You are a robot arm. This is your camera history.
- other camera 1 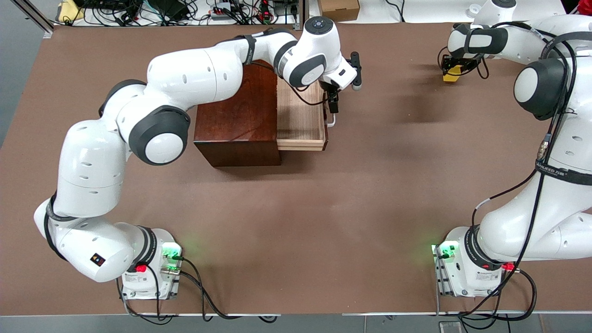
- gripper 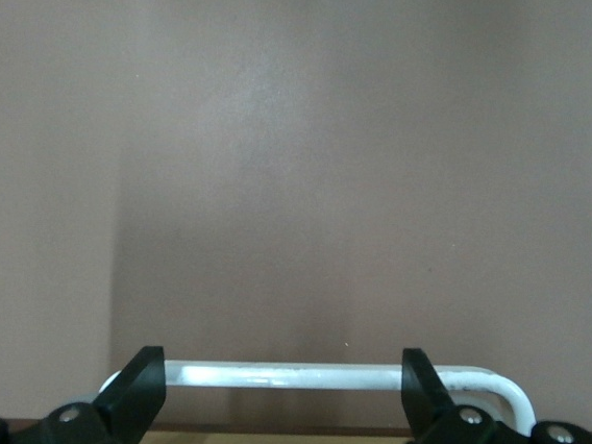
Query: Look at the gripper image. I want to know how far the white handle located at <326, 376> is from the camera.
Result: 16.4 centimeters or so.
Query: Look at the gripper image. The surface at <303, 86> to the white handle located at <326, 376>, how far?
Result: Straight line: 20.9 centimeters.
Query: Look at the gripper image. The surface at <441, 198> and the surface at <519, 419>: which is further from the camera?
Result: Farther: the surface at <441, 198>
